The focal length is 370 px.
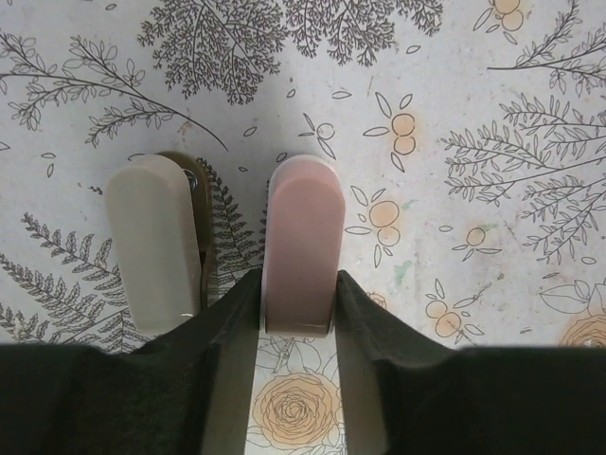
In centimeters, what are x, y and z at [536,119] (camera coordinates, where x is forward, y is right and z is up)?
(15.2, 9.6, 4.7)

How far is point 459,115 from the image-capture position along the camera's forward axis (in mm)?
149

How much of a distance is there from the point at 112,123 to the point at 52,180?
1.27 inches

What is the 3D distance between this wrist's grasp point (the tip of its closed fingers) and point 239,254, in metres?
0.026

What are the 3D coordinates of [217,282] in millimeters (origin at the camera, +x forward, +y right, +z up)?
(154, -37, -21)

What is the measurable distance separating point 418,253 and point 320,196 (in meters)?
0.066

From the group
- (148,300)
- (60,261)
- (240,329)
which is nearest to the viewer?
(240,329)

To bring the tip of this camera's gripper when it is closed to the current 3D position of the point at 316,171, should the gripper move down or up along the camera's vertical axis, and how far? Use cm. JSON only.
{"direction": "up", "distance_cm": 3.8}

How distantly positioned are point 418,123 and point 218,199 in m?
0.086

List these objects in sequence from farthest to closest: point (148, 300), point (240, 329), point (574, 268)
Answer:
point (574, 268), point (148, 300), point (240, 329)

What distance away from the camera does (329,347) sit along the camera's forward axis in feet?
0.541

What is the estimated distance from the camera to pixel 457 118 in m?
0.149

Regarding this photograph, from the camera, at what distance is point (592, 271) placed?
16.9 cm

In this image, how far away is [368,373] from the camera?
72 millimetres

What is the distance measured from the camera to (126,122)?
13.8 cm

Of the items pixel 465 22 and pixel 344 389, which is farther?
pixel 465 22

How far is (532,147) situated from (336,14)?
9.7 centimetres

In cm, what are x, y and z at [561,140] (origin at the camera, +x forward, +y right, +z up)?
(15.5, 10.9, 3.9)

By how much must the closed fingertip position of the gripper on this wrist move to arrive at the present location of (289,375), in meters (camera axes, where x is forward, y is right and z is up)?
(0.017, -0.004, -0.046)

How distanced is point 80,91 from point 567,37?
19.1 cm

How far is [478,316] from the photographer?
168mm

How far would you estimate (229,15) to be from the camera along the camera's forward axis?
0.134 m

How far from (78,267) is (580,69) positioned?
0.723 feet

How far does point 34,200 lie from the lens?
14.1 cm

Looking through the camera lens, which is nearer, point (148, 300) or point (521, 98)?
point (148, 300)

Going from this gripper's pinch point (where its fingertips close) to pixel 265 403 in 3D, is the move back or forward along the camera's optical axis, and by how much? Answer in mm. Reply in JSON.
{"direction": "forward", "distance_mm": 19}

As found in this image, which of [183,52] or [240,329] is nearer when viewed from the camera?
[240,329]
